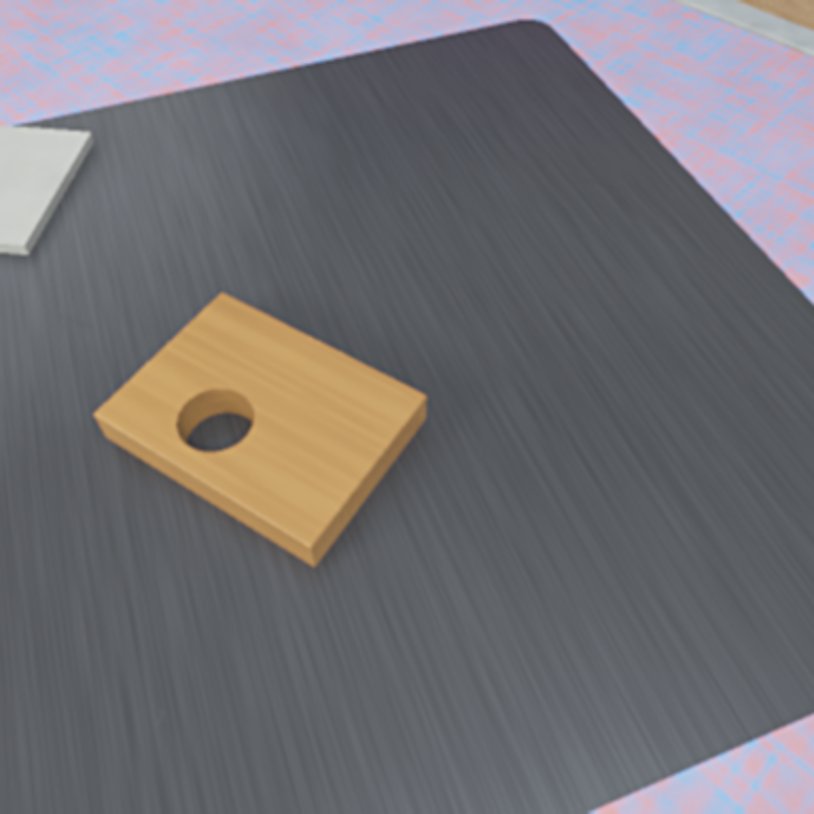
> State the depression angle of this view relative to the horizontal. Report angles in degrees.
55 deg.
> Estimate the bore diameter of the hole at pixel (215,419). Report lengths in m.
0.026 m.
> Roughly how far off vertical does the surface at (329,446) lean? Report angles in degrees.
90 deg.
